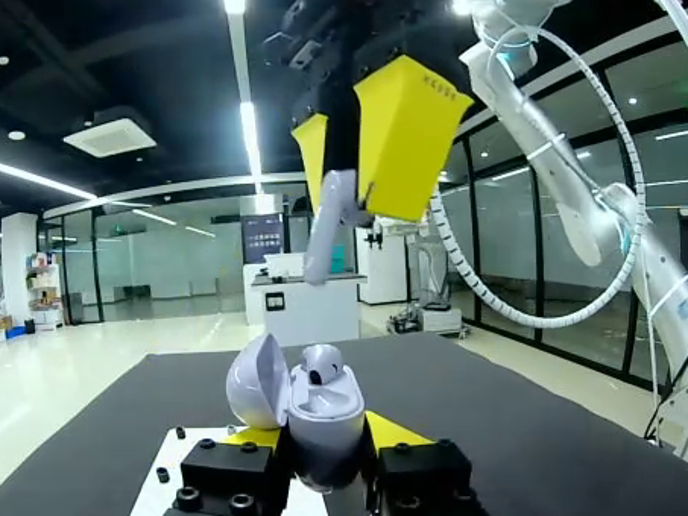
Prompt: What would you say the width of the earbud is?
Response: 1.5 cm

